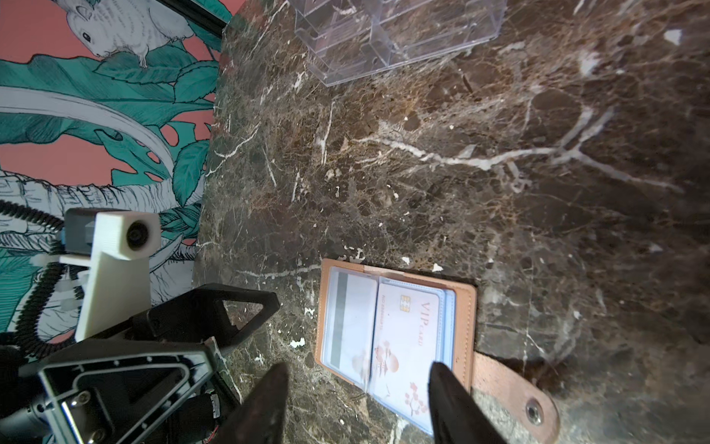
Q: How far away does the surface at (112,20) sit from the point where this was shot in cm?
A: 55.2
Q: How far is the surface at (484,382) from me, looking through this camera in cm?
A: 16.2
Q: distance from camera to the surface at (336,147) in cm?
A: 29.6
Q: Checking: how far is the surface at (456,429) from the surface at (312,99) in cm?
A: 35.1
